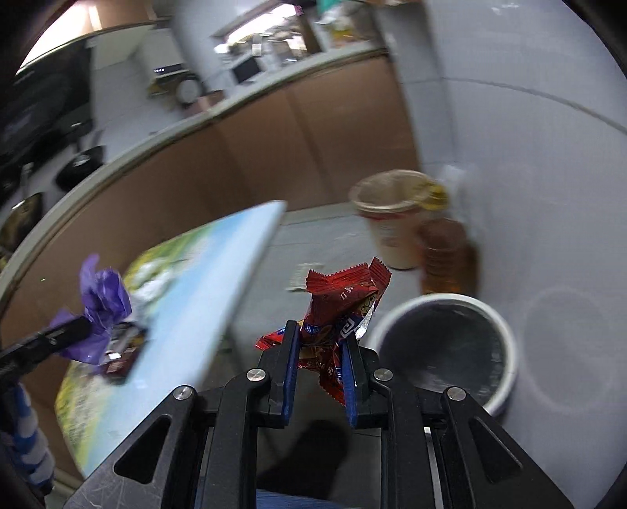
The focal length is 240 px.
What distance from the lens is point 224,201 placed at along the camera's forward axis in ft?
3.643

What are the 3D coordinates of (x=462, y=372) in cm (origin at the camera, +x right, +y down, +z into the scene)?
(29.1, 21.5, 39.5)

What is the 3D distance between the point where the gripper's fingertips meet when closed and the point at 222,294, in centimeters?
20.8

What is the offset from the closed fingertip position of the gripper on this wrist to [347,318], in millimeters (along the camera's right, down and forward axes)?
(11, -13, -23)

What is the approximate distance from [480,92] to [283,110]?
0.864 meters

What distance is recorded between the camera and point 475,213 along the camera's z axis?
55.2 cm

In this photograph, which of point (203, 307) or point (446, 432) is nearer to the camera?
point (446, 432)

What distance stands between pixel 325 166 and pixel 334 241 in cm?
35.6

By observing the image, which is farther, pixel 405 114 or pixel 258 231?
pixel 405 114

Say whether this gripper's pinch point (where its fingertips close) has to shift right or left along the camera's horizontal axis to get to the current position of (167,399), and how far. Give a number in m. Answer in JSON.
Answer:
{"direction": "left", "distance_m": 0.050}

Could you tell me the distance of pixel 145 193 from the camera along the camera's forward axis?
2.369 feet

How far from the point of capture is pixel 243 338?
2.798 ft

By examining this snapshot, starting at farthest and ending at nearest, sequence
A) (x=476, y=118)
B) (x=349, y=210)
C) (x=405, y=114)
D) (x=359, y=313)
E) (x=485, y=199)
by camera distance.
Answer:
(x=349, y=210)
(x=405, y=114)
(x=485, y=199)
(x=476, y=118)
(x=359, y=313)

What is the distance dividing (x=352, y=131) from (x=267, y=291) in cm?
77.4

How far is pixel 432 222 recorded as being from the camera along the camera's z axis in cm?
60.9

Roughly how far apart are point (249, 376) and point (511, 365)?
1.218 feet

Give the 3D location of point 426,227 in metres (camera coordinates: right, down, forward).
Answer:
(0.293, -0.109, 0.605)

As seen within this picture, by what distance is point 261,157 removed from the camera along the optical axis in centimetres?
111.1

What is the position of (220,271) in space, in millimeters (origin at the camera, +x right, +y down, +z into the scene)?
(-148, 6, 341)

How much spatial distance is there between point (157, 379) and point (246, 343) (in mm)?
627

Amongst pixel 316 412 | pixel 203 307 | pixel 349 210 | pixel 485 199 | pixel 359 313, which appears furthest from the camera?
pixel 349 210

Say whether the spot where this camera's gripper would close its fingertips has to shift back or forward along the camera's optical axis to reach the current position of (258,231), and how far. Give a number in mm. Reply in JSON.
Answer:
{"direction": "forward", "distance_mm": 261}

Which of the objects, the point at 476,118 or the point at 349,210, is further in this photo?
the point at 349,210

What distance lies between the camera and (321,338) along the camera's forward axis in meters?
0.108

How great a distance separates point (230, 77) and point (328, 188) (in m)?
1.180

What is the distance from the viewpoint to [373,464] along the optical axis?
0.402m

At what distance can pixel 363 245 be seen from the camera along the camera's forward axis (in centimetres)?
100.5
